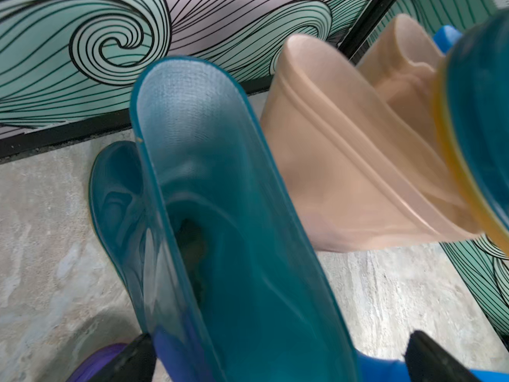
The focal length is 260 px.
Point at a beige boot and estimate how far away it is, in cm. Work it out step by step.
Pixel: (374, 195)
Endpoints: (291, 36), (400, 245)
Span in pixels = √((400 - 291)² + (245 - 36)²) = 236 px
True span ≈ 16.1 cm
Distance from the camera = focal length × true span / span in pixels = 260 × 16.1 / 236 = 17.7 cm
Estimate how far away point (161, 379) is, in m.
0.283
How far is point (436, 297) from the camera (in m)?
0.503
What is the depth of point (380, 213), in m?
0.182
